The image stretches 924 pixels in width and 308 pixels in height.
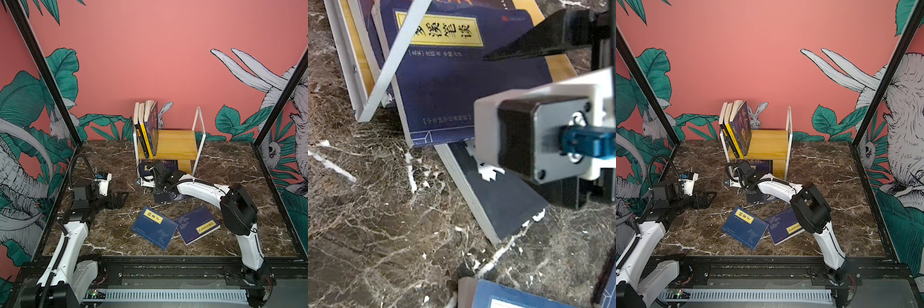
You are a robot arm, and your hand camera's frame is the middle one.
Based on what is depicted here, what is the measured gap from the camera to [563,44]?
200 millimetres

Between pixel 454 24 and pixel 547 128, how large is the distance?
0.657 ft

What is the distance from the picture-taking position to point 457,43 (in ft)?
0.999

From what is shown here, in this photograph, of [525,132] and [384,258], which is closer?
[525,132]

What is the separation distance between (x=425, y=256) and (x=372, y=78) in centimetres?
15.2

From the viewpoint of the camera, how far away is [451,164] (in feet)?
1.008

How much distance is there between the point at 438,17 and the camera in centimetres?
29.9

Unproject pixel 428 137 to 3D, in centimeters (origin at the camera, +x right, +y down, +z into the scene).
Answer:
(-2.9, -1.2, 25.2)

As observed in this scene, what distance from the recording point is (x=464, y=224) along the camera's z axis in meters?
0.298

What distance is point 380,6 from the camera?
262 millimetres

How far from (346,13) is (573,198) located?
0.248 metres

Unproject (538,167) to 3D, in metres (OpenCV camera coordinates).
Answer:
(0.032, 0.005, 0.146)

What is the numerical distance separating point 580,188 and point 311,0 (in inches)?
12.43

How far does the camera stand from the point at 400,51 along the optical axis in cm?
21.5

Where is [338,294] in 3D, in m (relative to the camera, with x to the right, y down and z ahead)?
(-0.091, 0.097, 0.218)

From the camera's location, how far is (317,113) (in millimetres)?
268

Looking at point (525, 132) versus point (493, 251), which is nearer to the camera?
point (525, 132)

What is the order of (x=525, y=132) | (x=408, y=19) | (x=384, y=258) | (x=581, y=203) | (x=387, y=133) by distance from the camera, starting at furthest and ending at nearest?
(x=387, y=133) → (x=384, y=258) → (x=581, y=203) → (x=408, y=19) → (x=525, y=132)

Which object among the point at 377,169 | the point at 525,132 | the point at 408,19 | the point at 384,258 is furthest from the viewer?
the point at 377,169

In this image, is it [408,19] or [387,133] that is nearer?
[408,19]

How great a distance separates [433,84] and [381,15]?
72 mm

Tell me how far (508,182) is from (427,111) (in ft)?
0.382

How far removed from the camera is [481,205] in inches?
11.65
